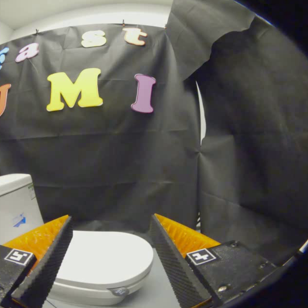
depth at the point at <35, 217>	0.475 meters
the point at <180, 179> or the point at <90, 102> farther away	the point at <180, 179>
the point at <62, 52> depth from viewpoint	0.765 meters
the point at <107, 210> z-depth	1.120 meters
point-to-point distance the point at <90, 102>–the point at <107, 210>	0.933 meters
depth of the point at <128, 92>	0.962 meters
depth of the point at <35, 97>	0.792 meters
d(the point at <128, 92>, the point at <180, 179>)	0.771 meters
